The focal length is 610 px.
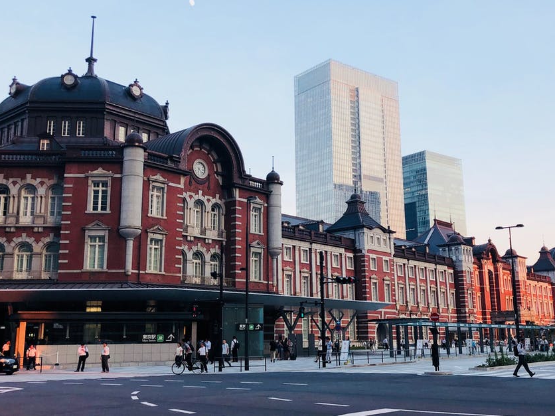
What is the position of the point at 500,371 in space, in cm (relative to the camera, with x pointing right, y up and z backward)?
(1133, -831, -3098)

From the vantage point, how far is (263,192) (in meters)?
52.1

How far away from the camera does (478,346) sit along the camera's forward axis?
65.7 meters

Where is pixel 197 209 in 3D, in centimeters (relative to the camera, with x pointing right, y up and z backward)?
(-625, -16, -4789)

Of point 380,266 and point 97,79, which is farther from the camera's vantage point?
point 380,266

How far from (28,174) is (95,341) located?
12.9 meters

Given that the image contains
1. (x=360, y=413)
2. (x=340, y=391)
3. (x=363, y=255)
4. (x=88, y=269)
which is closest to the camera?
(x=360, y=413)

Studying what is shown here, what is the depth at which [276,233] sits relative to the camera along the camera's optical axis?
2043 inches

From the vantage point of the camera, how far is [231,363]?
41.8 metres

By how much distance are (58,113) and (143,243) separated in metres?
15.4

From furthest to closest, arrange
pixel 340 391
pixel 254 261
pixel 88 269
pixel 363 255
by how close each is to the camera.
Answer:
pixel 363 255, pixel 254 261, pixel 88 269, pixel 340 391

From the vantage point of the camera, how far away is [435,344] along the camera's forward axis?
30.7m

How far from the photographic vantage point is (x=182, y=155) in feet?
152

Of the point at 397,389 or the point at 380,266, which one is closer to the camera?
the point at 397,389

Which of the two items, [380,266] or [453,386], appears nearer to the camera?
[453,386]

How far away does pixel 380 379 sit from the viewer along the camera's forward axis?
2489 centimetres

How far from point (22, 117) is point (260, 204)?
20932 millimetres

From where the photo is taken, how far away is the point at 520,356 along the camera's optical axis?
85.2 feet

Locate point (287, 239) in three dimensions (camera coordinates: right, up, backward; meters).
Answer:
(1.03, -3.17, -60.84)

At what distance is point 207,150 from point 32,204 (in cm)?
1393

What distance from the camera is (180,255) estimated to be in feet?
148

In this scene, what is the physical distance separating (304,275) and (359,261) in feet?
30.2

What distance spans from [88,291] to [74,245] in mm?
5215
